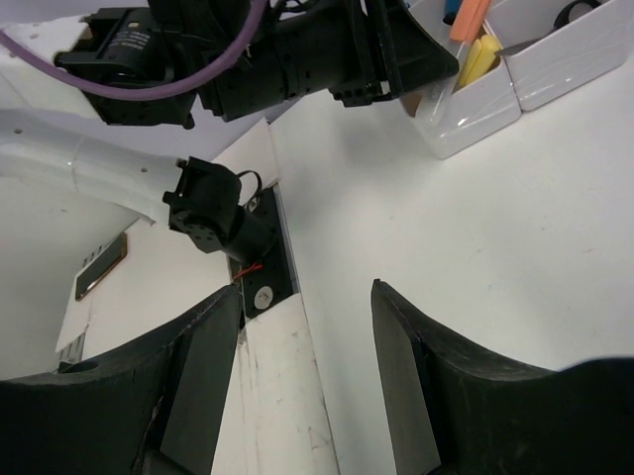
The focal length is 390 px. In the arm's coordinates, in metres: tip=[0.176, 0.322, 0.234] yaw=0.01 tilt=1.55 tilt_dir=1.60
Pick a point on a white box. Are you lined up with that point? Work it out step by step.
White box: pixel (592, 45)
Spot straight below the gripper: (477, 412)
Gap right in the image ≈ 0.180 m
Gap up in the image ≈ 0.249 m
Image right, in the arm's axes = (cos(yaw), sin(yaw)) = (cos(0.01), sin(0.01)) = (1.000, 0.010)
Image up, in the arm's axes = (-sin(yaw), cos(yaw)) = (-0.010, 1.000)
Move = gap right × image right + gap up × image up = 0.180 × (1.000, 0.010) + 0.249 × (-0.010, 1.000) = (0.178, 0.251) m
Goal = tip + move = (0.176, 0.322) + (0.178, 0.251) = (0.354, 0.573) m
Length of the move = √(0.178² + 0.251²) = 0.308 m
Lined up (within 0.02 m)? 0.308 ≥ 0.02, so no
